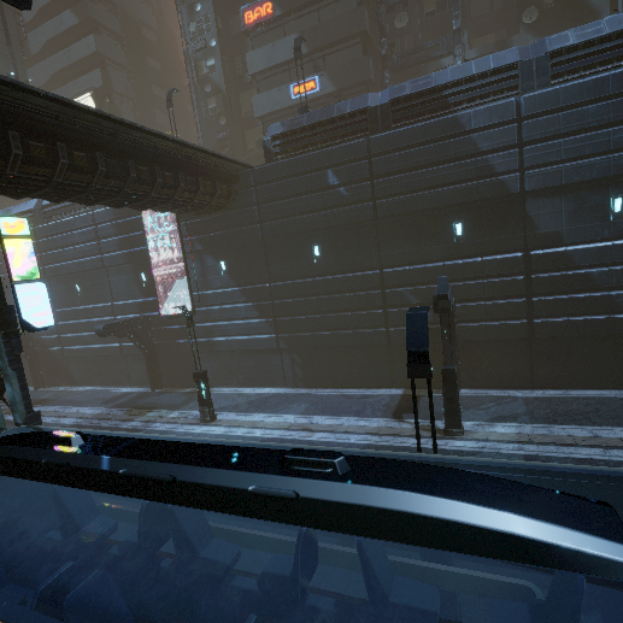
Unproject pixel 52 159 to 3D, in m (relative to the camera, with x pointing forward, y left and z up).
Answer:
(11.15, 7.65, 4.45)

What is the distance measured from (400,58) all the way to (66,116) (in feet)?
75.9

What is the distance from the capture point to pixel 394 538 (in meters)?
2.33

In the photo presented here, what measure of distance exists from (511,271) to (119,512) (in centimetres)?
1643

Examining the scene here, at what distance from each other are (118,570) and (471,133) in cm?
1829

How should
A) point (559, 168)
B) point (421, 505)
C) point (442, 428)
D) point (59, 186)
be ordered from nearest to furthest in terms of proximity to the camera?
point (421, 505), point (59, 186), point (442, 428), point (559, 168)

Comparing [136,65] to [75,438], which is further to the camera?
[136,65]

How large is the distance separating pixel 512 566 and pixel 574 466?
4746mm

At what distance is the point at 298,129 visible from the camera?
19.3 meters

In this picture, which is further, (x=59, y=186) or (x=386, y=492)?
(x=59, y=186)

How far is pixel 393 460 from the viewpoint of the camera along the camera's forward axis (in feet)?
9.02

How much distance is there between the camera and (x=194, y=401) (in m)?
21.1

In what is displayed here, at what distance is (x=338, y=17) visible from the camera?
26.5 meters

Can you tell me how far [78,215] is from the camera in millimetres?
25515

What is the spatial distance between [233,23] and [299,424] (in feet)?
109

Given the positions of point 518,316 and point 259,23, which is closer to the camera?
point 518,316

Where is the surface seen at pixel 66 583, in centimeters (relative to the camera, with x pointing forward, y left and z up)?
(334, 224, -249)

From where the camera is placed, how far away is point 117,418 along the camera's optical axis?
1986 centimetres

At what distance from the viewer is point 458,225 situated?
17083 millimetres

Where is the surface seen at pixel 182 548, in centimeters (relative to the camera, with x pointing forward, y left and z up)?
(403, 140, -257)

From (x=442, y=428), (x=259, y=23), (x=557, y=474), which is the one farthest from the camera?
(x=259, y=23)

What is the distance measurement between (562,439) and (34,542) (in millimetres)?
14232

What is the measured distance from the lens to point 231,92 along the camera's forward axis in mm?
32688
